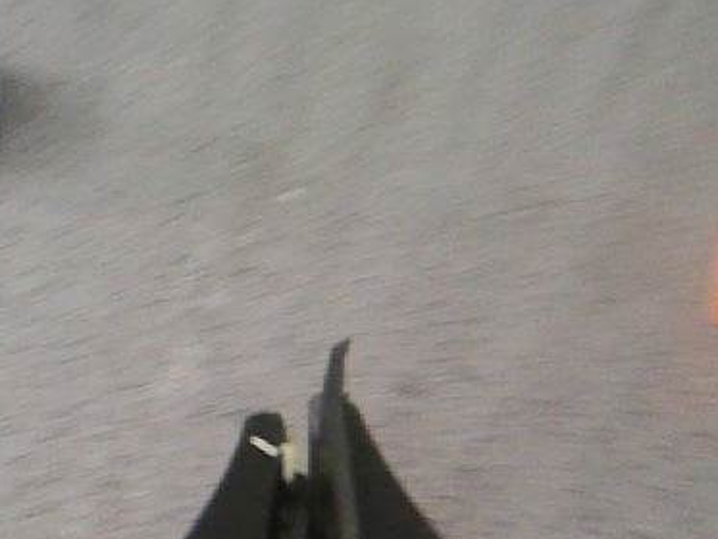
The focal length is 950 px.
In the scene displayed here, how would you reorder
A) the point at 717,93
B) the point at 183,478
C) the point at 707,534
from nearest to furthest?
the point at 183,478 < the point at 707,534 < the point at 717,93

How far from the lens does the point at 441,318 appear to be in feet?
1.199

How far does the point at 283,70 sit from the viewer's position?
474 mm

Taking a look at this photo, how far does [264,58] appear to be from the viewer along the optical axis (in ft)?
1.569

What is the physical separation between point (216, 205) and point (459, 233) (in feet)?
0.337

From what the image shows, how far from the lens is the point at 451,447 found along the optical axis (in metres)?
0.322

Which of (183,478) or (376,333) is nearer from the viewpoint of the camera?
(183,478)

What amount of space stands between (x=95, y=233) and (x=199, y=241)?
0.041 m

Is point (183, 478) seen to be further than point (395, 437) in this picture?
No

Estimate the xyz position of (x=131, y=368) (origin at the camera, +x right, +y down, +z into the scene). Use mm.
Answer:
(-78, 34, 321)

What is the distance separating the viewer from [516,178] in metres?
0.440

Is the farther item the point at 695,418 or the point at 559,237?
the point at 559,237

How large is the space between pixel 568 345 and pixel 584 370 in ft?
0.041

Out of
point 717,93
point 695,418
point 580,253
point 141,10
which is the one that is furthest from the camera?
point 717,93

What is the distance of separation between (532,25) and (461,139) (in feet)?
0.429

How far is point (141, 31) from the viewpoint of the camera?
47.7 centimetres

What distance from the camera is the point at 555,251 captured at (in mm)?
406

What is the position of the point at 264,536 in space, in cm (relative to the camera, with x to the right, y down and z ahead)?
(-0.8, 2.4, 8.5)

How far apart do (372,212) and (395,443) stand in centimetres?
11.8

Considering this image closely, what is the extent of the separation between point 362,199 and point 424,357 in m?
0.089

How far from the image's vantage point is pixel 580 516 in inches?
12.25

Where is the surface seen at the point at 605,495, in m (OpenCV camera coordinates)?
(0.079, 0.073, 0.319)

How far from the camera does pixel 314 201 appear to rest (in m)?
0.403
